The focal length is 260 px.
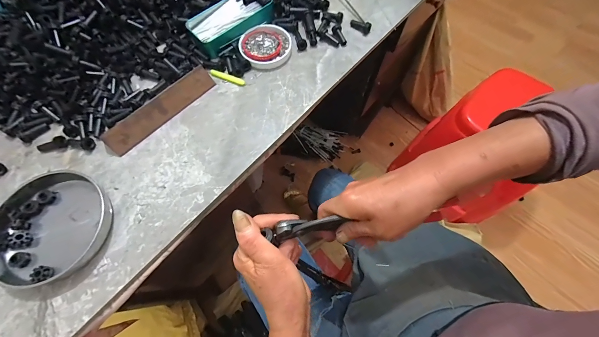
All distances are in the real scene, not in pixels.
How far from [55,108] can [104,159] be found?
132 millimetres

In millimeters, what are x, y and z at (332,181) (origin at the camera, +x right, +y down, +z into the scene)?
(81, 32, 645)

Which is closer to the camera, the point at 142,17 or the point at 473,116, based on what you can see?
the point at 142,17

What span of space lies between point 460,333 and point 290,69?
1.385 ft

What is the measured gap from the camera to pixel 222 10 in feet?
1.581

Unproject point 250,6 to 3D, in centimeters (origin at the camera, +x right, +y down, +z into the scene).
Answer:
(-9.3, -30.6, 49.2)

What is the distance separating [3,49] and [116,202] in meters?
0.356

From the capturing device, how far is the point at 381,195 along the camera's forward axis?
0.798 feet

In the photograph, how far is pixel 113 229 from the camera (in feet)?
1.143

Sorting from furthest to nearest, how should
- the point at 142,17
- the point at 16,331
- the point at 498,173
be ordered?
the point at 142,17, the point at 16,331, the point at 498,173

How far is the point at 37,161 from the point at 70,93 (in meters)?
0.114

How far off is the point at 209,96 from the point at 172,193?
0.170 m

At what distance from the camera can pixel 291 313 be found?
252 mm

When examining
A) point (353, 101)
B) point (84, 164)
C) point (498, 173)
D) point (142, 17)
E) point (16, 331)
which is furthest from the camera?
point (353, 101)

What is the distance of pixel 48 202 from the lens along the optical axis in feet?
1.188

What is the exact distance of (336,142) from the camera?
122.8cm

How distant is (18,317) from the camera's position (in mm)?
312

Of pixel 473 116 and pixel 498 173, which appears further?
pixel 473 116

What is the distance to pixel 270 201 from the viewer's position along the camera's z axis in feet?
3.778

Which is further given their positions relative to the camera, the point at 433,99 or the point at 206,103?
the point at 433,99

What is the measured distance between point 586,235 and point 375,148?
3.407 feet

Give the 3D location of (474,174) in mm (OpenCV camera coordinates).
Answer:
(149, 5, 222)

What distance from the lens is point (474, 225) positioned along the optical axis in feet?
3.496
